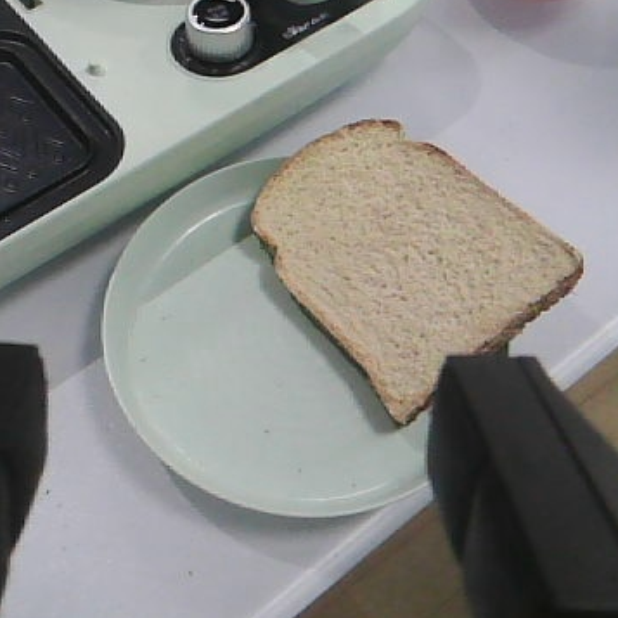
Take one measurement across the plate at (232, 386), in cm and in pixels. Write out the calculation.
Real size ≈ 16.7 cm
Edge pixels: (158, 208), (332, 515)
Size in pixels = sqrt((332 - 158)^2 + (515 - 208)^2) = 353 px
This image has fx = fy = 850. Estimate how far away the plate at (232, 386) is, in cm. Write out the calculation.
Depth = focal length * real size / size in pixels = 850 * 16.7 / 353 = 40.2 cm
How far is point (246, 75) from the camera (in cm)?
42.5
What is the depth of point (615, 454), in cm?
8.9
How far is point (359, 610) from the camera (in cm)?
104.8
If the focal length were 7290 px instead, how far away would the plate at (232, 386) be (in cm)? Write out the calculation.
Depth = focal length * real size / size in pixels = 7290 * 16.7 / 353 = 344.9 cm
